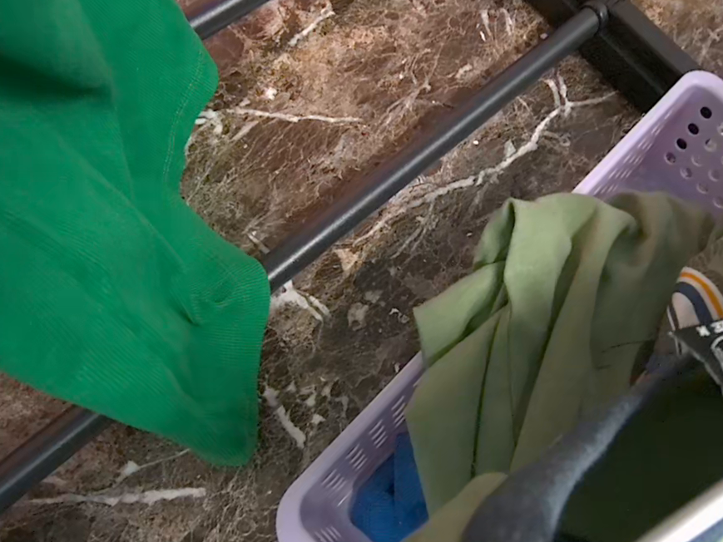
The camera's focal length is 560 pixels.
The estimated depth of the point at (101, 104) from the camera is 25 centimeters.
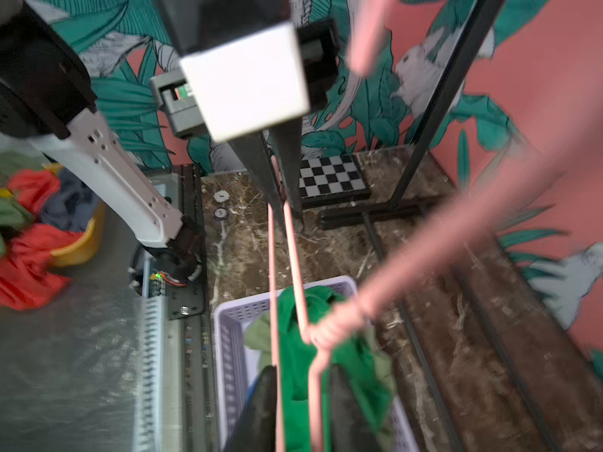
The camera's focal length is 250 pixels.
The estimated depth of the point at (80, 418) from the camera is 40 centimeters.
